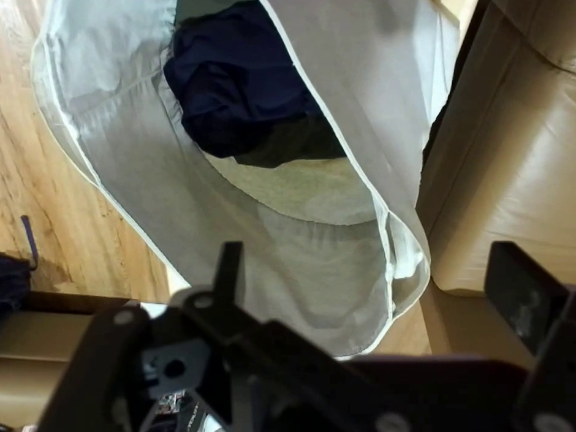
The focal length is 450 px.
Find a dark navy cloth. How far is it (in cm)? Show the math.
Position in the image: (233, 78)
Edges: (198, 18), (263, 140)
Size in the image = √((263 - 198)² + (140 - 18)²) = 138 px
Actual size ≈ 17.7 cm
Depth = focal length · actual size / size in the image = 450 · 17.7 / 138 = 57.7 cm
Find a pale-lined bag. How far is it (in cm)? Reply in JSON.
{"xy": [111, 48], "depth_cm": 41.9}
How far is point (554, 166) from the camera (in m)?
0.780
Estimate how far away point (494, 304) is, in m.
0.156
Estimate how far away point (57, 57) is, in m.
0.349
